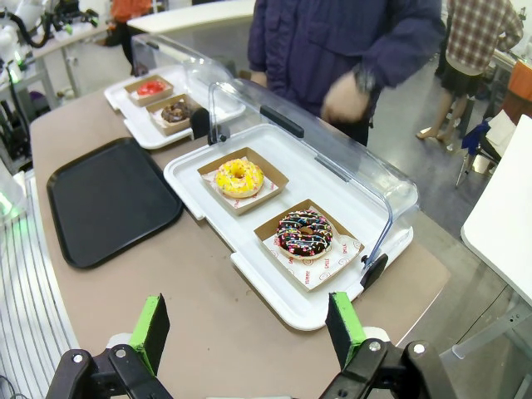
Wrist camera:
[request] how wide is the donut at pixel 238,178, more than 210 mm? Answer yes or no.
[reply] no
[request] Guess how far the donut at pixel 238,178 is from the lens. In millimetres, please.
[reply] 605 mm
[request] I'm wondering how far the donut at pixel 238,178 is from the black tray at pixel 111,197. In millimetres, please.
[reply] 278 mm
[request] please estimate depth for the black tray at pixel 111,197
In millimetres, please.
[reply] 585 mm
